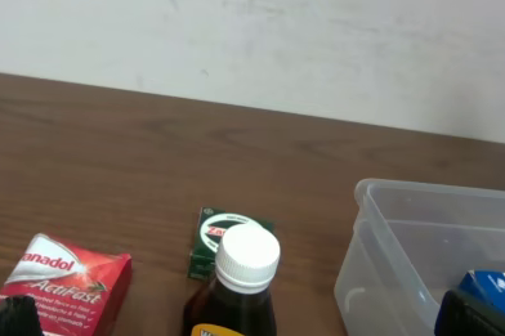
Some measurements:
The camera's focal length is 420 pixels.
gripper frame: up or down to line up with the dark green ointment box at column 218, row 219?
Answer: It's down in the gripper's frame.
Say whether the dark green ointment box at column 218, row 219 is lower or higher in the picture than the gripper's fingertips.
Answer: In the picture, the dark green ointment box at column 218, row 219 appears higher than the gripper's fingertips.
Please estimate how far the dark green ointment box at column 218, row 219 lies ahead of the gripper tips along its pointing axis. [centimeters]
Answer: Still 21.9 cm.
